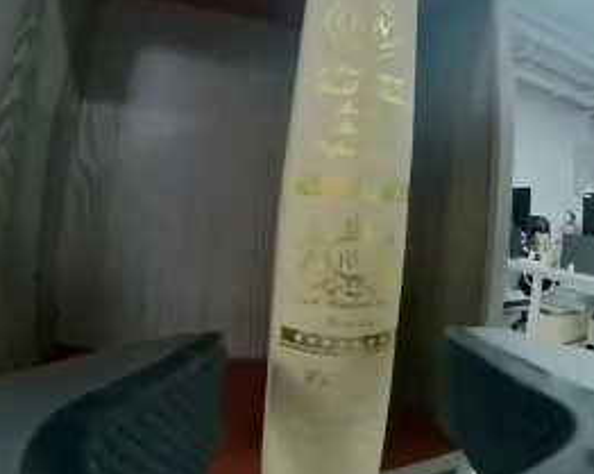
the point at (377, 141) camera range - 4 inches
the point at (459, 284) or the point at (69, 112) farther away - the point at (69, 112)
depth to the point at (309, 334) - 4 inches
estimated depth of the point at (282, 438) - 4 inches
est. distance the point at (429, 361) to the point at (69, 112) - 12 inches
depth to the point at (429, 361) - 8 inches
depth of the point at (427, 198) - 8 inches
